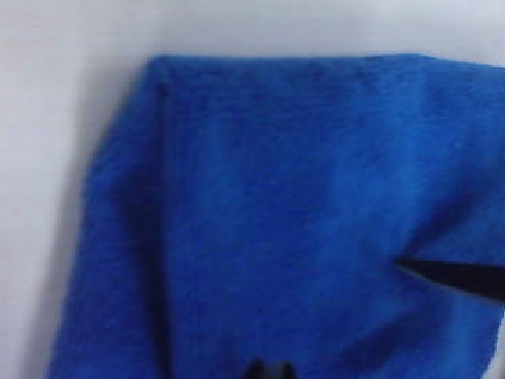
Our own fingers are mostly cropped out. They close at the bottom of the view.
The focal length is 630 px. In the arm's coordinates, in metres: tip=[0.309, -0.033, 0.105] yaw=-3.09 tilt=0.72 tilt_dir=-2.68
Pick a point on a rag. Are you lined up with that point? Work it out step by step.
Rag: at (293, 200)
Spot straight below the gripper: (112, 225)
Error right in the picture ~ 0.046 m
Error up in the picture ~ -0.002 m
Picture right, in the arm's axes = (cos(yaw), sin(yaw)) = (cos(-3.09), sin(-3.09)) = (-0.999, -0.052)
Picture up, in the arm's axes = (-sin(yaw), cos(yaw)) = (0.052, -0.999)
Move = error right * picture right + error up * picture up = 0.046 * (-0.999, -0.052) + (-0.002) * (0.052, -0.999) = (-0.046, 0.000) m
New position = tip + move = (0.309, -0.033) + (-0.046, 0.000) = (0.263, -0.033) m
Length of the move = sqrt((-0.046)**2 + 0.000**2) = 0.046 m
Lined up (within 0.02 m)? 0.046 >= 0.02, so no
